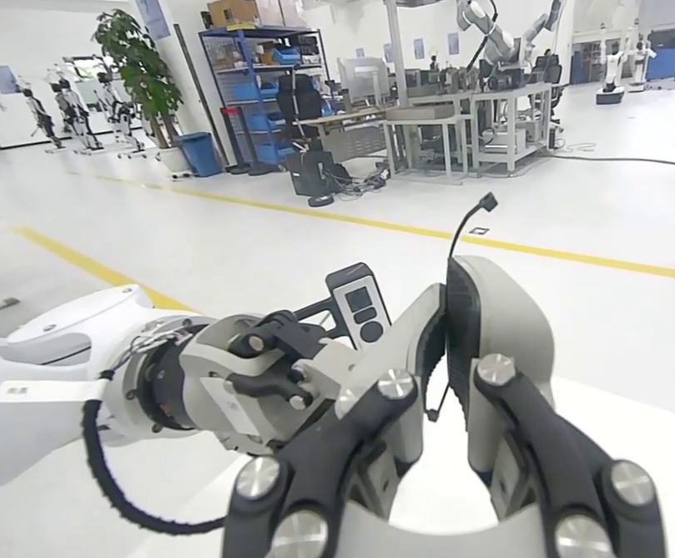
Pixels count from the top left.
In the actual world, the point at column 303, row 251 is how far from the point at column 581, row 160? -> approx. 3.07 meters
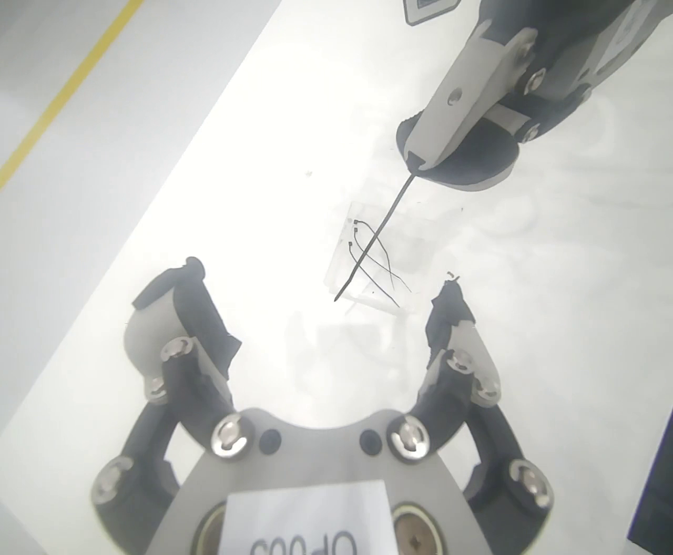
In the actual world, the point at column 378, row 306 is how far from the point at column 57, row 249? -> approx. 1.67 meters
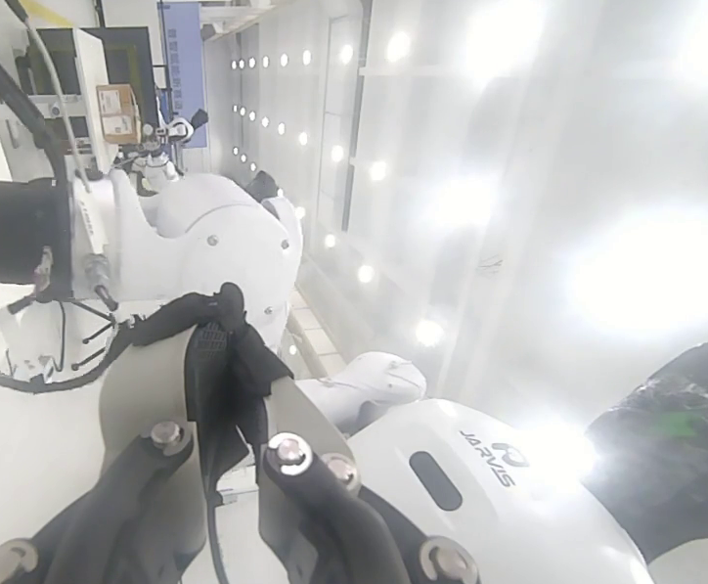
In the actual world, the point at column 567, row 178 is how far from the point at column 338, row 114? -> approx. 3.25 meters
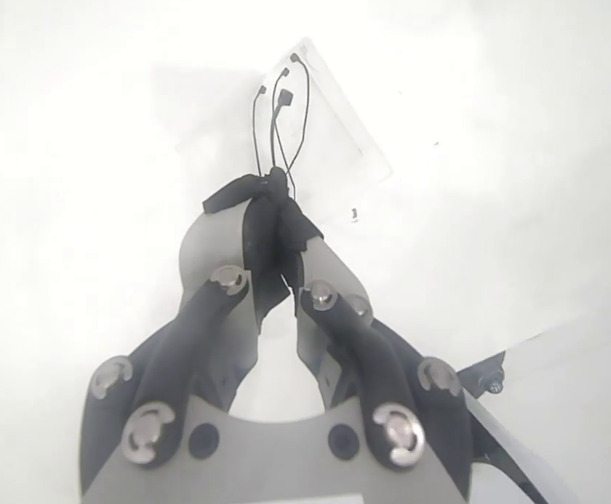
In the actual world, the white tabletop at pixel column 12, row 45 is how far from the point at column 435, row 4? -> approx. 0.26 meters
